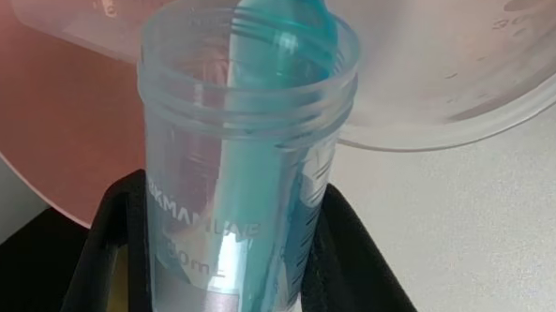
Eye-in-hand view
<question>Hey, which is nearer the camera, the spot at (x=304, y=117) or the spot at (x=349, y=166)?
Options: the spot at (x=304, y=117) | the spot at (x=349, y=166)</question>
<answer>the spot at (x=304, y=117)</answer>
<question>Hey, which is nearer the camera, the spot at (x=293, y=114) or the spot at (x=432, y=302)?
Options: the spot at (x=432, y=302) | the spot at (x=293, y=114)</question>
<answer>the spot at (x=293, y=114)</answer>
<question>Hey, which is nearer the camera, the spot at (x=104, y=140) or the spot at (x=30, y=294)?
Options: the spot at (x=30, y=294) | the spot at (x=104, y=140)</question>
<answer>the spot at (x=104, y=140)</answer>
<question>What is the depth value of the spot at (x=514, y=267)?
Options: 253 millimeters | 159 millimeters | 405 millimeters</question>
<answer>253 millimeters</answer>
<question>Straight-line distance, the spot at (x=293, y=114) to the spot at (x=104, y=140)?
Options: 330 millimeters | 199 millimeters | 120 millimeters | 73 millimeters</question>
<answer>199 millimeters</answer>
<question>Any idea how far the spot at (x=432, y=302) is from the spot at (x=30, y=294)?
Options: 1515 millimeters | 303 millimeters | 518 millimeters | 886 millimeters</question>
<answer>886 millimeters</answer>
